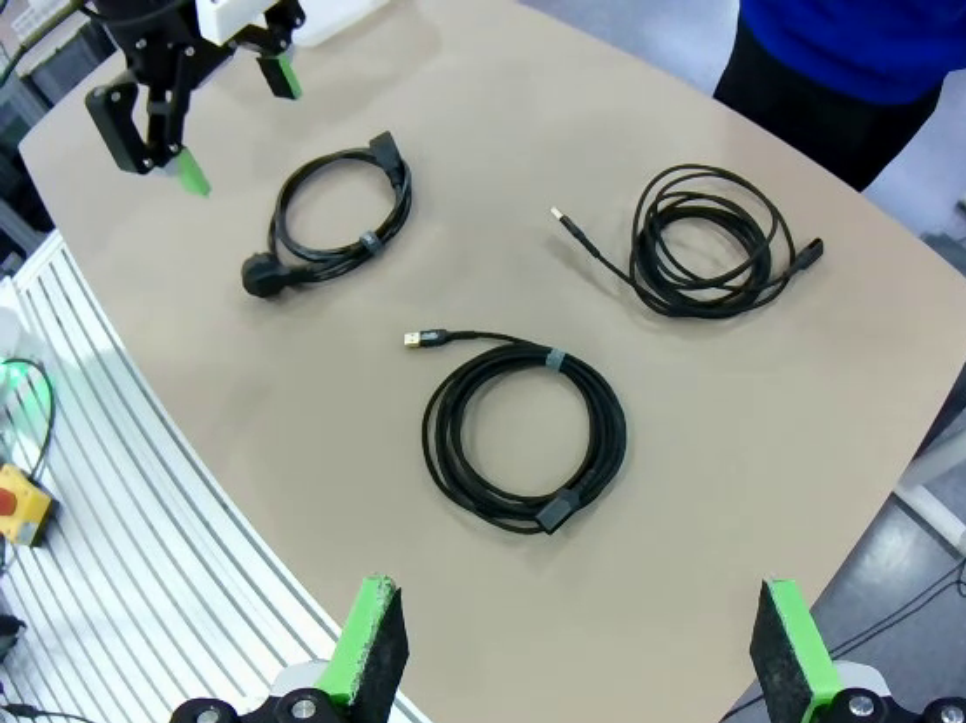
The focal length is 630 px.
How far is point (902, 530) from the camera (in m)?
1.303
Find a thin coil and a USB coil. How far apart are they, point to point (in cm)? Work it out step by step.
Thin coil: at (707, 237), depth ≈ 52.7 cm
USB coil: at (525, 434), depth ≈ 47.6 cm
Offset in the image plane ≈ 23.3 cm
Depth offset = 52.7 − 47.6 = 5.1 cm
Straight-line distance = √(offset in the image plane² + depth offset²) = √(23.3² + 5.1²) = 23.9 cm
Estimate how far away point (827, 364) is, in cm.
48.8
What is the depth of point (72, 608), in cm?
57.9
